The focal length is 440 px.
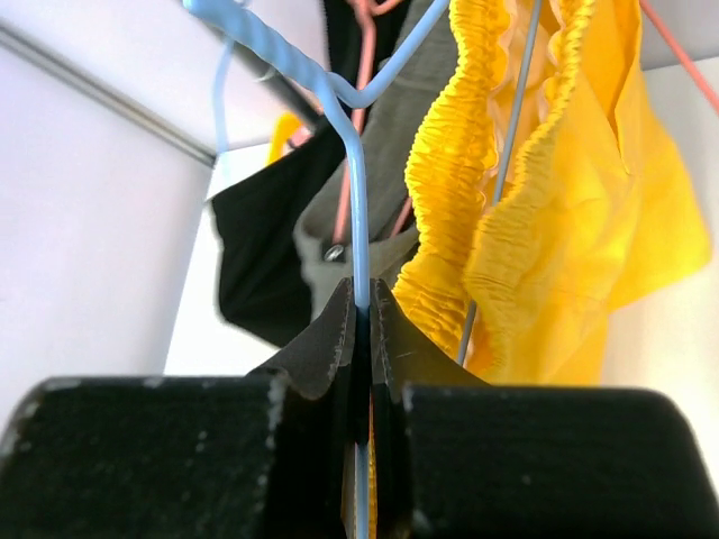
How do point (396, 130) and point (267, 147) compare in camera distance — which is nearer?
point (396, 130)

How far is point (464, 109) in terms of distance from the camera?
20.2cm

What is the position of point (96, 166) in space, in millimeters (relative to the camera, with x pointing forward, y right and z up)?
(793, -529, 229)

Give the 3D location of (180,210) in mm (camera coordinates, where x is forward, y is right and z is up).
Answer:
(946, -431, 169)

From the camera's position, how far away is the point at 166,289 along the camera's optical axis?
0.909m

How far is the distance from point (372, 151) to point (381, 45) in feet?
0.373

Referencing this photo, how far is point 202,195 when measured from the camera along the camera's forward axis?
3.275ft

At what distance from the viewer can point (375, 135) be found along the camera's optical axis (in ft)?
1.079

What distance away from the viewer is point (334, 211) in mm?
312

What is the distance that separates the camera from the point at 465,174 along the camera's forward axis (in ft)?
0.675

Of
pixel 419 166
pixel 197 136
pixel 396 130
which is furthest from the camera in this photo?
pixel 197 136

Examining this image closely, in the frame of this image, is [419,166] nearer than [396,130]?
Yes

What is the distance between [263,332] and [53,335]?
0.602 m

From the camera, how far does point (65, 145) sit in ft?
2.455

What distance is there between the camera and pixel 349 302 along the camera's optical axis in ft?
0.391

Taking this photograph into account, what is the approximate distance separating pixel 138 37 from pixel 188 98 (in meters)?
0.143

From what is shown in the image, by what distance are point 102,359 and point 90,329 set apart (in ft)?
0.205
